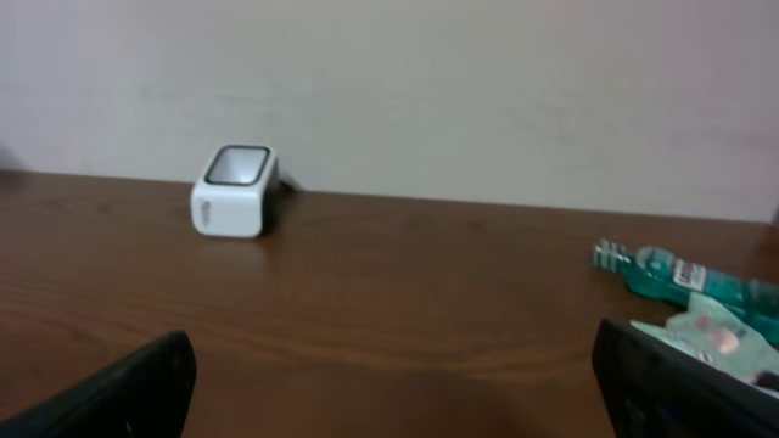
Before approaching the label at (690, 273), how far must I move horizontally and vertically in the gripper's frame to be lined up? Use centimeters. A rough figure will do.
31 centimeters right, 15 centimeters down.
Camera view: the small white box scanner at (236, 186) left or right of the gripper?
Left.
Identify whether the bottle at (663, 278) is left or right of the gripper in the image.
Right.
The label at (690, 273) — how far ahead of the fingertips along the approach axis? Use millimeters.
276 millimeters.
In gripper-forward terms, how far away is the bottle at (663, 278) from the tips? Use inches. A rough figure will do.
11 inches.
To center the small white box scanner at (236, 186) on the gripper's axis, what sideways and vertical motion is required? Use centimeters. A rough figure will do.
18 centimeters left, 9 centimeters down.
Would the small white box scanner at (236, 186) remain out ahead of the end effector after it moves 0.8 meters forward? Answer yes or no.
No.
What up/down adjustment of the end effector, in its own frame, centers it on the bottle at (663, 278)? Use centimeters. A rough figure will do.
15 centimeters down.
